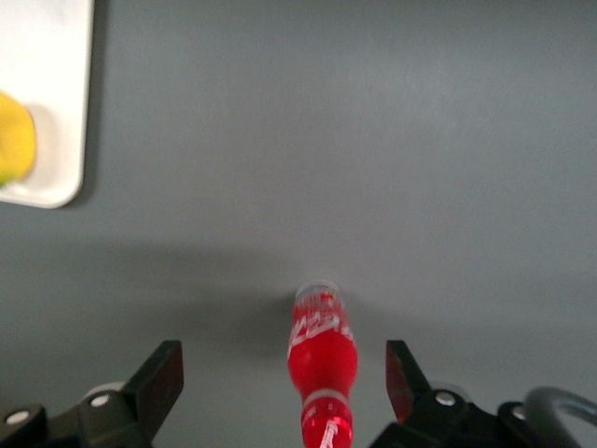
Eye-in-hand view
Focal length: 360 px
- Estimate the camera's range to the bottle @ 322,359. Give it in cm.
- Depth: 22.9 centimetres.
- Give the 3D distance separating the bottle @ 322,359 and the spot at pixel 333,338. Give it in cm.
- Roughly 2.2 centimetres.
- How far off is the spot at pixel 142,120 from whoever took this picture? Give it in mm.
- I'd estimate 341 millimetres.
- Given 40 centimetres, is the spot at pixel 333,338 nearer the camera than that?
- Yes
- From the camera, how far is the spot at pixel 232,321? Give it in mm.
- It's 370 millimetres away.
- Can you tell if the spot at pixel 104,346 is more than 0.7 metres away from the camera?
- No
